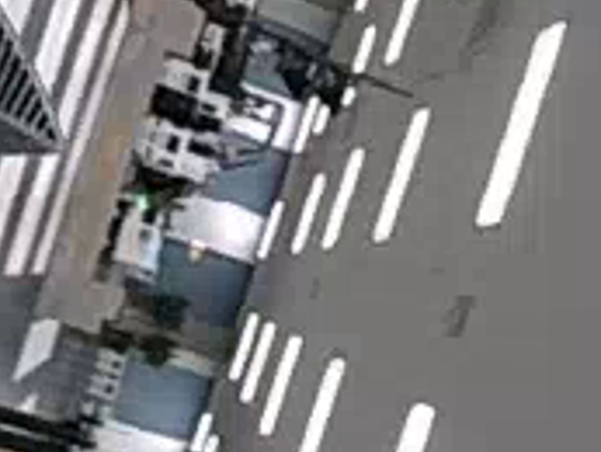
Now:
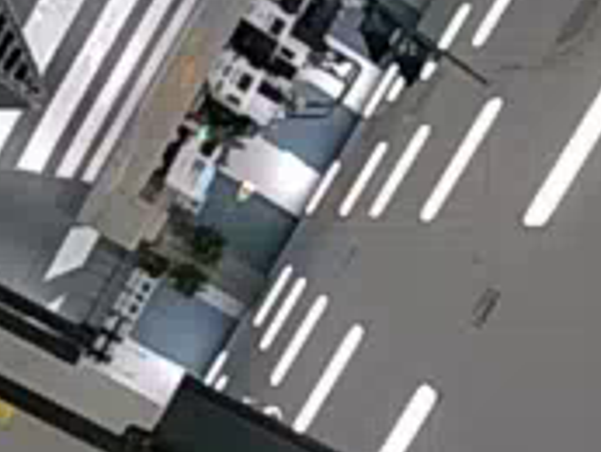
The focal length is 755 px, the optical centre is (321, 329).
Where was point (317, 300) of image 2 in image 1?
[290, 341]
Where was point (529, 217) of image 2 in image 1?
[482, 217]
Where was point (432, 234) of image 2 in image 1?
[389, 252]
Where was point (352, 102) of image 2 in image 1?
[281, 142]
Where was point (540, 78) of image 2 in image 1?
[460, 80]
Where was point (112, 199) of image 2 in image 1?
[67, 286]
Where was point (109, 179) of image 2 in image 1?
[59, 266]
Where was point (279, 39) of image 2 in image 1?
[198, 96]
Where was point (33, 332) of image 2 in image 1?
[13, 440]
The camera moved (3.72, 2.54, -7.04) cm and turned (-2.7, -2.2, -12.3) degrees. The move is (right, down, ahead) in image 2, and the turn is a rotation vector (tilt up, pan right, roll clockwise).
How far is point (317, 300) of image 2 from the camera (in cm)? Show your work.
Same point in image 1: (290, 341)
Lens distortion: small
Corrected for the turn = (290, 341) rotated by (2.7, 2.2, 12.3) degrees = (321, 302)
Disparity in x = 321 − 317 = 4 px, too small to triangulate
Depth ≈ 861.7 cm
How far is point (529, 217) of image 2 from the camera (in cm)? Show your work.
Same point in image 1: (482, 217)
Lens distortion: small
Corrected for the turn = (482, 217) rotated by (2.7, 2.2, 12.3) degrees = (538, 220)
Disparity in x = 538 − 529 = 9 px, too small to triangulate
Depth ≈ 439.5 cm
